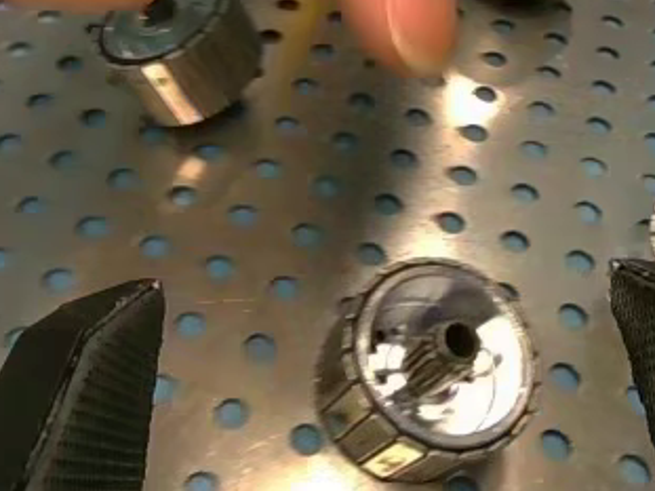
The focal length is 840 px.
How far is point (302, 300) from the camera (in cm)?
18.5
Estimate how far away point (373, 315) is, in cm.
15.9
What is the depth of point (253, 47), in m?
0.216
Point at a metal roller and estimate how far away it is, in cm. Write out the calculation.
Position in the image: (188, 51)
Endpoints: (131, 90), (240, 5)
Size in pixels = √((240 - 131)² + (90 - 5)²) = 138 px
Actual size ≈ 3.5 cm
Distance from the camera = focal length · actual size / size in pixels = 840 · 3.5 / 138 = 21.3 cm
